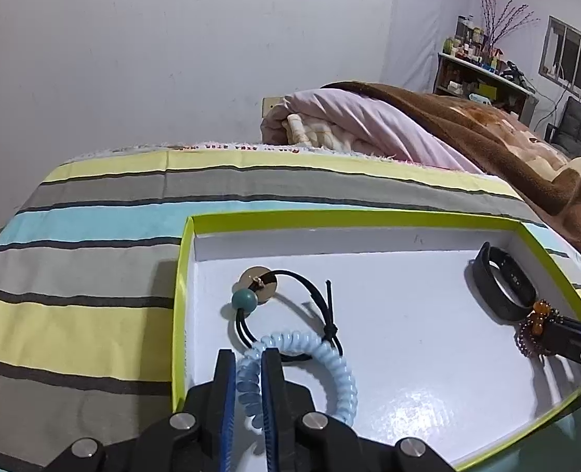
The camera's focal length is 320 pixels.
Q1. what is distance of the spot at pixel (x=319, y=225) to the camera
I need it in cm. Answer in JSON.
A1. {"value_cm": 19.7}

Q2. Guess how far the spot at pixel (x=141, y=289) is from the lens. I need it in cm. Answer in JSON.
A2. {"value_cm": 16.7}

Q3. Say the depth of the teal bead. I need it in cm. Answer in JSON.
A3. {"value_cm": 15.7}

